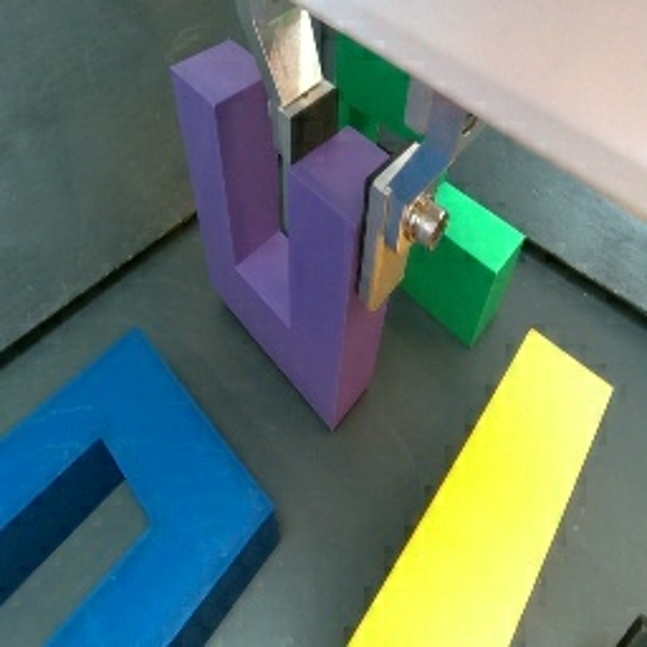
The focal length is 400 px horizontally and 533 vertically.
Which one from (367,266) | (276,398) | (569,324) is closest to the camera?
(367,266)

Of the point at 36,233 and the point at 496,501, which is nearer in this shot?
the point at 496,501

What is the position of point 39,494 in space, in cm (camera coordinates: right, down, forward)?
(-10.8, 4.9, 15.3)

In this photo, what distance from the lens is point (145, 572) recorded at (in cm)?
13.9

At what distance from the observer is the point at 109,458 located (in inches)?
6.87

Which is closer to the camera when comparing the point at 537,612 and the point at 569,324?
the point at 537,612

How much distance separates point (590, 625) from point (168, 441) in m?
0.179

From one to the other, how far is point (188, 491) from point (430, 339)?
0.471 ft

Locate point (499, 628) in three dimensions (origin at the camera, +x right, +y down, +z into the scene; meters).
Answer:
(0.058, 0.072, 0.124)

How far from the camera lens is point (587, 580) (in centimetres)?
16.5

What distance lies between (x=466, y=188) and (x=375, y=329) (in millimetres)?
144

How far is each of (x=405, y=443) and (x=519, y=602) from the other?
7.6 centimetres

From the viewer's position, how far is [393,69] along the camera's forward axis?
186mm

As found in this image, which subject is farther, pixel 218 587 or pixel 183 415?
pixel 183 415

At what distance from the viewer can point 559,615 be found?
0.158 m

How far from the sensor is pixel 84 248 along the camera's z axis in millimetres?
236

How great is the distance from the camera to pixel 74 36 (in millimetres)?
233

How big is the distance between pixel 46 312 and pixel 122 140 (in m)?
0.091

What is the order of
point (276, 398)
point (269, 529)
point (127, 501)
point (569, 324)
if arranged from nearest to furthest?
point (269, 529)
point (127, 501)
point (276, 398)
point (569, 324)

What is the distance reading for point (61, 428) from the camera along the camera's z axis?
167mm

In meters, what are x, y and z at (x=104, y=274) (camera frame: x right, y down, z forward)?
(-0.129, -0.024, 0.240)

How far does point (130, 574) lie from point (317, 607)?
72mm

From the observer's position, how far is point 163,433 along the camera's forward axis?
0.543 ft
